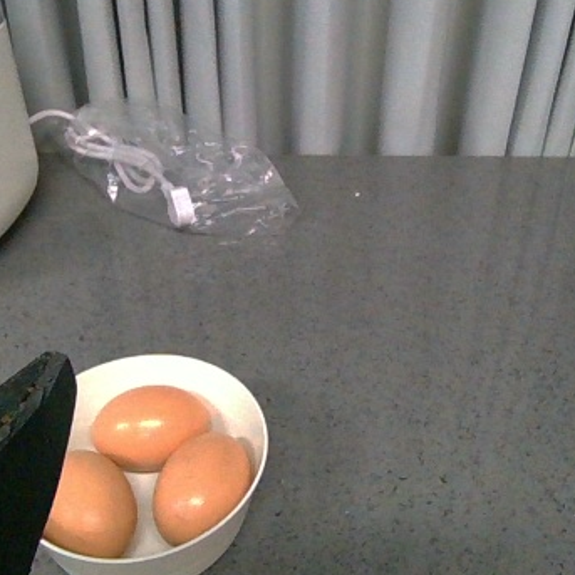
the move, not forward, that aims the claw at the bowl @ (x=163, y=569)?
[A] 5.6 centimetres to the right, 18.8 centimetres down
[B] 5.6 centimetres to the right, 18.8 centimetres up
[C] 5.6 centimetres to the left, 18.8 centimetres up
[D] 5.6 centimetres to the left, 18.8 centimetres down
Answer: D
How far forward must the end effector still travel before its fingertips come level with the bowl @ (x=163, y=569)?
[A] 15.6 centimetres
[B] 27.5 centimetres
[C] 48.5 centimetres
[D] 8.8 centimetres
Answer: D
